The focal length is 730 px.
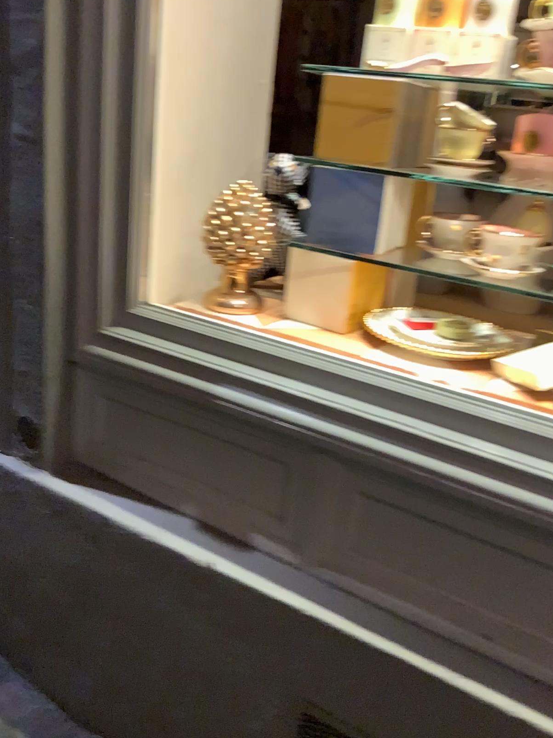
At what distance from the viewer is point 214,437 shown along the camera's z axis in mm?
1235

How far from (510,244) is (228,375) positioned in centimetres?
54

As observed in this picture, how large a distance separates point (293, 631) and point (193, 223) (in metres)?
0.79

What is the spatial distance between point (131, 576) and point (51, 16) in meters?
0.94

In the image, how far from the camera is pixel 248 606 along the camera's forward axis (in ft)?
3.81

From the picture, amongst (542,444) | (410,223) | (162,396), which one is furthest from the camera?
(410,223)

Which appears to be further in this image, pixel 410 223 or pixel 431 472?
pixel 410 223

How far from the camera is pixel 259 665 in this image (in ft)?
3.89

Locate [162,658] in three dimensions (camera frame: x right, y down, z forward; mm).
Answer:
(-200, 508, 1308)

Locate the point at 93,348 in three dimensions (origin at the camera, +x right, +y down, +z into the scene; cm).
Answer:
(-33, -4, 131)

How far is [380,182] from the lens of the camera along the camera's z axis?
49.9 inches

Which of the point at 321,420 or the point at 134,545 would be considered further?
the point at 134,545

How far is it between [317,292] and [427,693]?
683 mm

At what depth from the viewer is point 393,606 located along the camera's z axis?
1101mm

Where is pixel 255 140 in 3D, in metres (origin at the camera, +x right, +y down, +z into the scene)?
(-0.05, -0.50, 1.60)

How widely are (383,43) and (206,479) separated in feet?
2.73

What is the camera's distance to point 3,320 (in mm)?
1357

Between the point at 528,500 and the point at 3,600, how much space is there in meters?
1.12

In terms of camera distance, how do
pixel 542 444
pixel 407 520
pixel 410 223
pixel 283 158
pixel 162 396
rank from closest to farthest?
pixel 542 444
pixel 407 520
pixel 162 396
pixel 410 223
pixel 283 158

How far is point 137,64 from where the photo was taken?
1168 millimetres

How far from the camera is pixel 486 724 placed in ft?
3.25

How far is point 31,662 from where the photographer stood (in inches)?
60.5

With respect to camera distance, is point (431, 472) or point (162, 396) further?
point (162, 396)
